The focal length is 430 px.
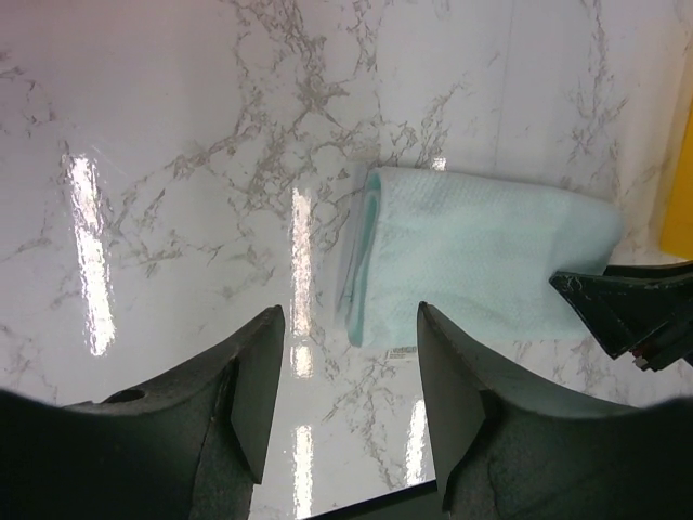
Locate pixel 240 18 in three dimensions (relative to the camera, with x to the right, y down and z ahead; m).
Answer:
(-0.064, -0.138, 0.240)

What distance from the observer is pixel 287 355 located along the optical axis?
30.7 centimetres

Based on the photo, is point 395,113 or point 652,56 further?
point 652,56

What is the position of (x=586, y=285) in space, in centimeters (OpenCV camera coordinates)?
(19.2, 2.0, 34.6)

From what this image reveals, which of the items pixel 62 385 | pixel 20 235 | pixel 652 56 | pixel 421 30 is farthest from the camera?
pixel 652 56

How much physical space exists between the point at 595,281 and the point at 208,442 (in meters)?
0.347

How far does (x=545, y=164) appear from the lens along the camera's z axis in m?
0.354

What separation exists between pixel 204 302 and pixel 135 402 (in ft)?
0.705

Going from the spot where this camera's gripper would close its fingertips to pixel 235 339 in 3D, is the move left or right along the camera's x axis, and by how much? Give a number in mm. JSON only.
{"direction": "left", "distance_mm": 29}

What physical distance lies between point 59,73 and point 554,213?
34.5 centimetres

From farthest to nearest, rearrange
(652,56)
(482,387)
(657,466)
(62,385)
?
(652,56)
(62,385)
(482,387)
(657,466)

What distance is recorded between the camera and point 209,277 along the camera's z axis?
271 mm

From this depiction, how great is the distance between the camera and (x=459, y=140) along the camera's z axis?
12.45 inches

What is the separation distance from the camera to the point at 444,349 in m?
0.104

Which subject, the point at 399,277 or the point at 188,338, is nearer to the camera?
the point at 188,338

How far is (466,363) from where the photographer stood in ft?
0.299

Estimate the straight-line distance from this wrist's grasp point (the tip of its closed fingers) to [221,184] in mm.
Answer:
150

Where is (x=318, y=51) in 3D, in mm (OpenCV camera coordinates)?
(-21, -130, 261)

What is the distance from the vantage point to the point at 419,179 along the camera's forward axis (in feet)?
0.944

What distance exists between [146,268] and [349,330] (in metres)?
0.142

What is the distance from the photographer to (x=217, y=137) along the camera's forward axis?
25.1 centimetres

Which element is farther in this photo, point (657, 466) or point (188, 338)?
point (188, 338)

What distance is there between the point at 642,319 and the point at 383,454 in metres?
0.234

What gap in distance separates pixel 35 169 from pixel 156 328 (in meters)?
0.110

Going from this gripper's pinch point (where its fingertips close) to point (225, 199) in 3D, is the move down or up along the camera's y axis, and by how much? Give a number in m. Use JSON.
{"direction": "up", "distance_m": 0.057}

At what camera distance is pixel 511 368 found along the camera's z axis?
0.294 ft

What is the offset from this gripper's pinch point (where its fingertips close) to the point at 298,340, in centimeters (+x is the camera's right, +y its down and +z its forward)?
(-3.8, 3.9, 15.8)
